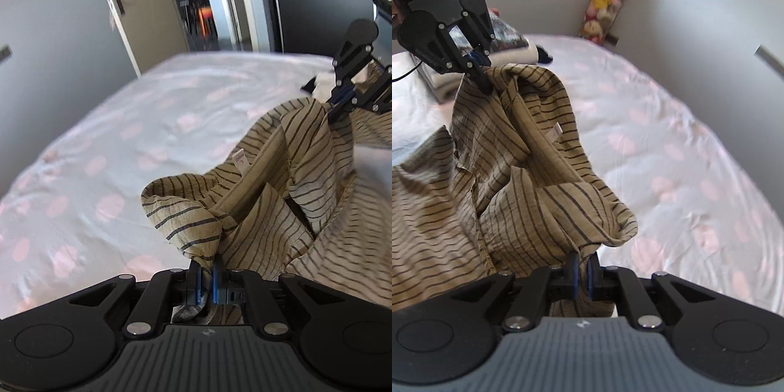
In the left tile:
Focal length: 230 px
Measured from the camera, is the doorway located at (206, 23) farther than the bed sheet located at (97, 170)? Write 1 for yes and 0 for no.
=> 1
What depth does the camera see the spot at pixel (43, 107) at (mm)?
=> 1192 mm
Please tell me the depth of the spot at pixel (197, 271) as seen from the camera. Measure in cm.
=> 11.6 cm
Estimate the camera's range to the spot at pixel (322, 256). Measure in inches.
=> 10.7 in
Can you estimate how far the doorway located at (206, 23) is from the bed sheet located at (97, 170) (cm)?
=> 302.6 cm
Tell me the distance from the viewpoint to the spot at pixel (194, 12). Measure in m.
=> 2.571 m
